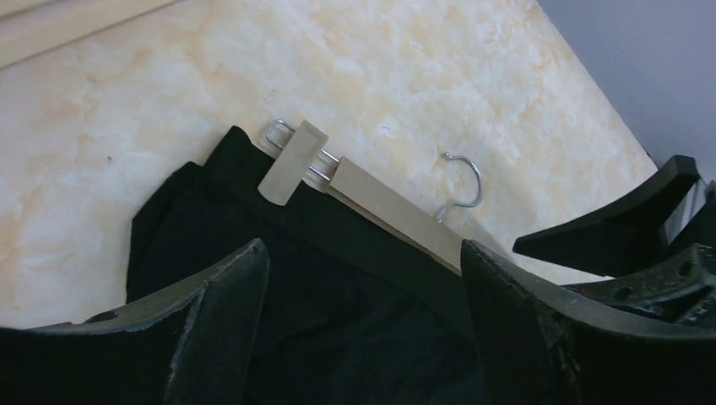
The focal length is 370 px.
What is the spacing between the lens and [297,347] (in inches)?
8.15

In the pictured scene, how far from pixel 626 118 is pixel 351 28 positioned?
17.22 inches

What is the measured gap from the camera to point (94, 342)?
5.5 centimetres

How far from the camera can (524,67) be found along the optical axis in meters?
0.404

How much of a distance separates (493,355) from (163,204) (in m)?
0.183

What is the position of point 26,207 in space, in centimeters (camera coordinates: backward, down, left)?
(-17.8, 0.2, 16.7)

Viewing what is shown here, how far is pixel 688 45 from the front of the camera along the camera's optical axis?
0.448 m

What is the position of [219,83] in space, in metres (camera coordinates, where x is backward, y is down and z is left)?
(-0.238, -0.078, 0.094)

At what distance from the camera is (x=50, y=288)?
0.177 meters

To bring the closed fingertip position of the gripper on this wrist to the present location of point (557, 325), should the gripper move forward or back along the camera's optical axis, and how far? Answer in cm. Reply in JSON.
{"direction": "back", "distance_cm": 7.5}

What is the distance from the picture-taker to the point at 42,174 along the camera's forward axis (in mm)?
184

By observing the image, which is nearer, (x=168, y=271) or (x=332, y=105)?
(x=168, y=271)

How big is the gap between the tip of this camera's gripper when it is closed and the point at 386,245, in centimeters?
10.7

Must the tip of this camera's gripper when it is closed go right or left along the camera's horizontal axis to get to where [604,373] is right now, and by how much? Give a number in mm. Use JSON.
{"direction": "right", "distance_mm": 40}

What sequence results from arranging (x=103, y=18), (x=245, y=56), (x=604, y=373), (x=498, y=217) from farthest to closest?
(x=498, y=217) → (x=245, y=56) → (x=103, y=18) → (x=604, y=373)

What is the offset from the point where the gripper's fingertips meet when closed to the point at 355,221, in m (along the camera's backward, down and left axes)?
(-0.102, -0.006, 0.006)

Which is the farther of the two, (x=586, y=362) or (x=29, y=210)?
(x=29, y=210)

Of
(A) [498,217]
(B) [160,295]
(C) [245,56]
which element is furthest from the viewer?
(A) [498,217]

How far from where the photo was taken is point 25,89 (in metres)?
0.188

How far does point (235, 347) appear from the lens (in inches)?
4.42

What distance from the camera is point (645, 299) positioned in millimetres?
177

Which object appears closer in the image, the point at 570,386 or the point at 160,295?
the point at 570,386

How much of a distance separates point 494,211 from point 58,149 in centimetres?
31.7

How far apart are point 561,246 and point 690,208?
0.078 metres

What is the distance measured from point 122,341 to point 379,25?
314 mm

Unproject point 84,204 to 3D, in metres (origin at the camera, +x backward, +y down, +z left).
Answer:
(-0.190, 0.001, 0.147)

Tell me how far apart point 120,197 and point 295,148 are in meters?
0.102
